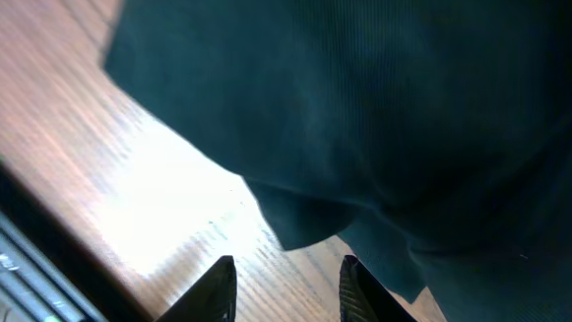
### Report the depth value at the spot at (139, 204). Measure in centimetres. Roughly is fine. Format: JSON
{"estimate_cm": 19}

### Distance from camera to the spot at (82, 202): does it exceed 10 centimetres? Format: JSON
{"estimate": true}

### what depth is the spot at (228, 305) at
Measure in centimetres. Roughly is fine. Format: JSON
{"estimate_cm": 8}

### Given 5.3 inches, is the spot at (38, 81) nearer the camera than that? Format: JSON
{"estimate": false}

